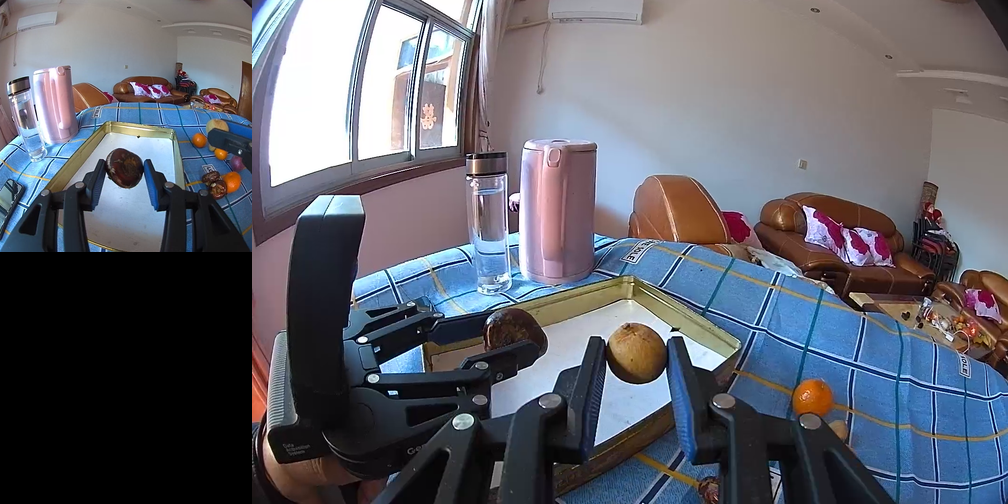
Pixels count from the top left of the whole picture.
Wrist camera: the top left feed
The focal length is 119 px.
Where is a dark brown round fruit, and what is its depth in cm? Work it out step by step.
Pixel: (125, 167)
Endpoints: (106, 157), (141, 178)
Size in pixels = sqrt((141 - 106)^2 + (178 - 157)^2) = 41 px
Real size: about 4.0 cm
Depth = focal length * real size / size in pixels = 119 * 4.0 / 41 = 11.6 cm
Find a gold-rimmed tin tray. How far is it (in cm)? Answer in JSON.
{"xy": [177, 155], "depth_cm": 22.0}
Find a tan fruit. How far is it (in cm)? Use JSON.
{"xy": [217, 125], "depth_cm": 9.2}
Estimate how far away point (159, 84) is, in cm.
291.9
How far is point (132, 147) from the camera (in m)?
0.296
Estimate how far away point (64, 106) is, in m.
0.248
